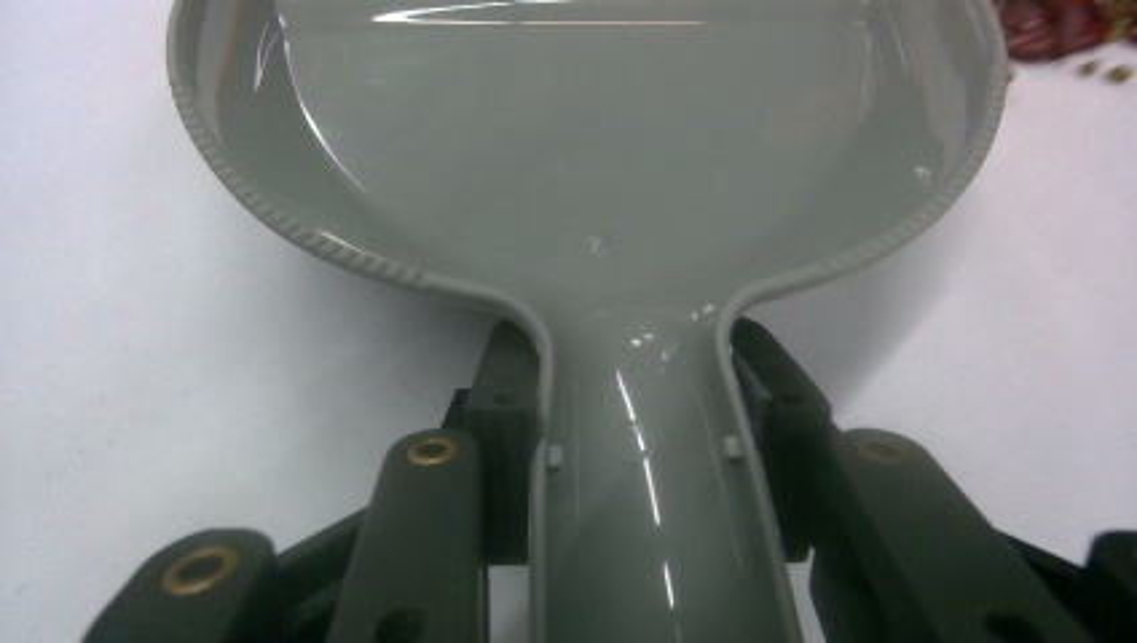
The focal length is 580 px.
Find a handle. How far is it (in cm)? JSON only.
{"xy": [658, 550], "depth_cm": 7.3}
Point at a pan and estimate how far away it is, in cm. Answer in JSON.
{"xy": [604, 167], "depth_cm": 16.1}
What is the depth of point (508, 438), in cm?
7.6
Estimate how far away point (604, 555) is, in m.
0.075
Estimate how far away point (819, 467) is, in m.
0.071
